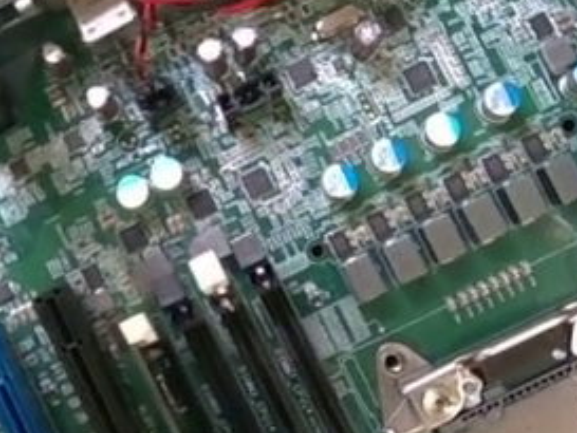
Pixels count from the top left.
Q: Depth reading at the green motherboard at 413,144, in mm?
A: 209
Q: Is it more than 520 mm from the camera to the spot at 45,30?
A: nope
